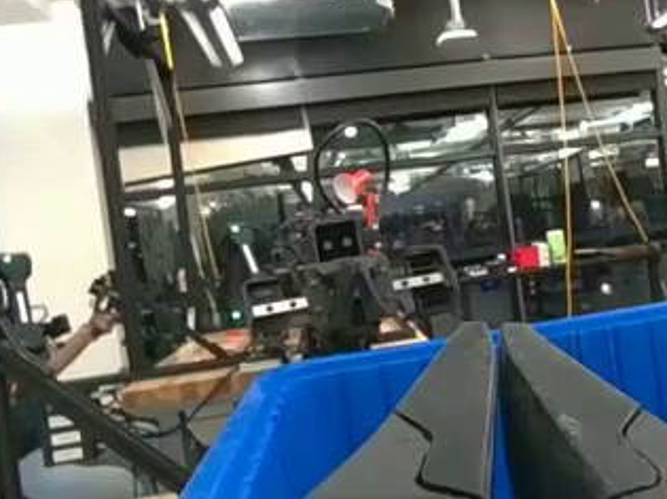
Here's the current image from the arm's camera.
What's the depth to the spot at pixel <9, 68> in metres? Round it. 4.5 m
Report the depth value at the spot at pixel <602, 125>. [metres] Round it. 5.2 m
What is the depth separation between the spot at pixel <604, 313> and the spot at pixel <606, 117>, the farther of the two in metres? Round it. 4.6 m
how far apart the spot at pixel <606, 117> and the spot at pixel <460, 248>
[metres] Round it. 1.6 m
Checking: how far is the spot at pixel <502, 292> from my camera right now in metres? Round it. 4.8 m
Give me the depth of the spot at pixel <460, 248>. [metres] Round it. 5.2 m
